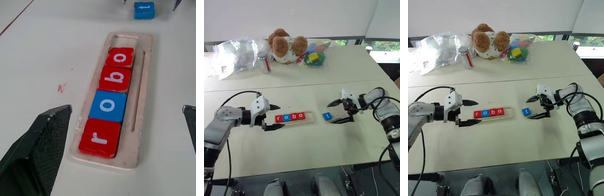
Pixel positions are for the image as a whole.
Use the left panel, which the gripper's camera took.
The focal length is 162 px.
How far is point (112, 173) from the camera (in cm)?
13.0
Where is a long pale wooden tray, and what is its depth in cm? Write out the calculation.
Position in the image: (141, 102)
Opposite edges: (87, 92), (145, 103)
Apparent span = sqrt((145 - 87)^2 + (103 - 92)^2) = 59 px
Actual span ≈ 6.0 cm
Depth = focal length * actual span / apparent span = 162 * 6.0 / 59 = 16.5 cm
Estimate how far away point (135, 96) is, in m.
0.163
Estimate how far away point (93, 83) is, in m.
0.174
